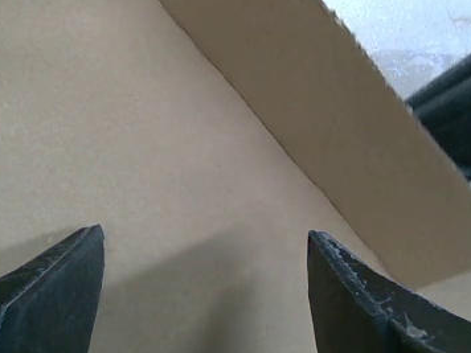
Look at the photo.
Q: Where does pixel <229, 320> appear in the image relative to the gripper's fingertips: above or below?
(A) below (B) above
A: (A) below
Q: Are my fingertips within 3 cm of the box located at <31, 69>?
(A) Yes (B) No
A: (B) No
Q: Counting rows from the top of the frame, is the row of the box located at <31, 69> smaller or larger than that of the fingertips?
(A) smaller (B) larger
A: (A) smaller
